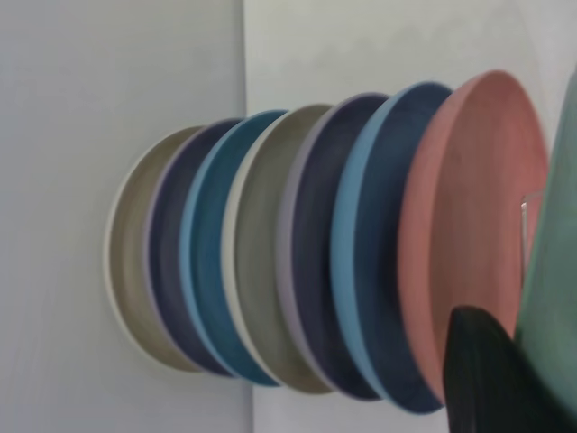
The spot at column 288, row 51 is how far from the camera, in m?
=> 0.532 meters
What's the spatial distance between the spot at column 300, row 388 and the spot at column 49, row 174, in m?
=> 0.233 meters
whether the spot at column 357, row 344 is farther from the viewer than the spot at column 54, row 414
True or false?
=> False
